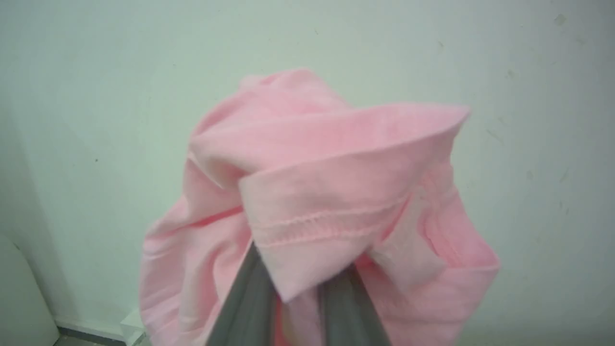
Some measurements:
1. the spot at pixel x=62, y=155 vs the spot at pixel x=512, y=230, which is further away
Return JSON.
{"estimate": "spot at pixel x=62, y=155"}
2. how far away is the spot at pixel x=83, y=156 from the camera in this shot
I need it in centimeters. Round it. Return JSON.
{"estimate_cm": 50}
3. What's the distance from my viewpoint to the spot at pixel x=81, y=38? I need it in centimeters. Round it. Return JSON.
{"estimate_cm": 44}
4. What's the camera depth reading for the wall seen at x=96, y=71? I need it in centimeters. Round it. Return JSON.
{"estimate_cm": 45}
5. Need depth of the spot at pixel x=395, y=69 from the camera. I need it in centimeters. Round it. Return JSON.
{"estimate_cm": 38}
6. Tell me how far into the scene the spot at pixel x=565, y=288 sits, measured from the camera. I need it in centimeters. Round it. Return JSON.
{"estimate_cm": 43}
